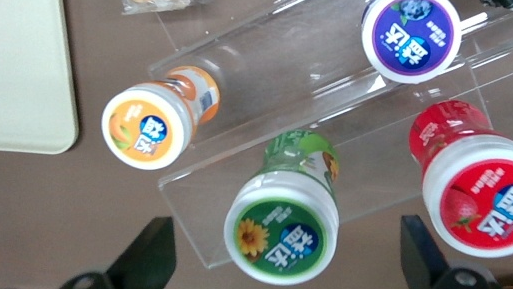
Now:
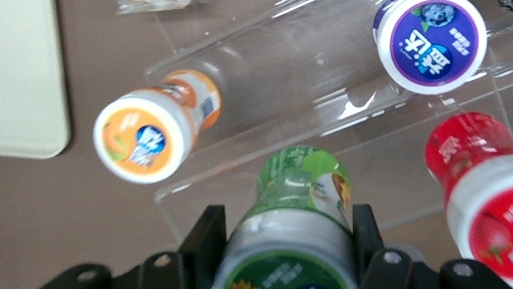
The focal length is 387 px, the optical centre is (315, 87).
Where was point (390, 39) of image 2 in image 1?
[372, 32]
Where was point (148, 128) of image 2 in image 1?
[150, 118]
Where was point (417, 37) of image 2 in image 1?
[397, 30]
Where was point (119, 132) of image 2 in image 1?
[124, 122]
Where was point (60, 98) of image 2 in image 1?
[68, 96]
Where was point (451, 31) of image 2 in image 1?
[428, 24]
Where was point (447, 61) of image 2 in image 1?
[425, 52]
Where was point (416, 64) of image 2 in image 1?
[396, 55]
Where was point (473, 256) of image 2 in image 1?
[445, 227]
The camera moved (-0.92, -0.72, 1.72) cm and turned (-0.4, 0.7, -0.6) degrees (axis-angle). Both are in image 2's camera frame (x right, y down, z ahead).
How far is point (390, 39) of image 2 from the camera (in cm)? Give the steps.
Match in image 1: (372, 32)
Lens distortion: small
With the camera's turn undone = (372, 32) rotated by (0.4, -0.7, 0.6) degrees = (368, 30)
Parallax in x = 368 - 390 = -22 px
Pixels from centre = 368 - 315 = 53 px
Depth = (focal length * move right - pixels from centre * move ahead) / parallax = (387 * (-0.92) - 53 * 1.72) / (-22) = (-356.04 - 91.16) / (-22) = -447.2 / (-22) = 20.3 cm
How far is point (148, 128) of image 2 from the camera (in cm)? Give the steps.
Match in image 1: (150, 118)
Lens distortion: small
With the camera's turn undone = (150, 118) rotated by (0.4, -0.7, 0.6) degrees = (144, 114)
Parallax in y = 114 - 128 = -14 px
Pixels from centre = 114 - 87 = 27 px
Depth = (focal length * move down - pixels from centre * move ahead) / parallax = (387 * (-0.72) - 27 * 1.72) / (-14) = (-278.64 - 46.44) / (-14) = -325.08 / (-14) = 23.2 cm
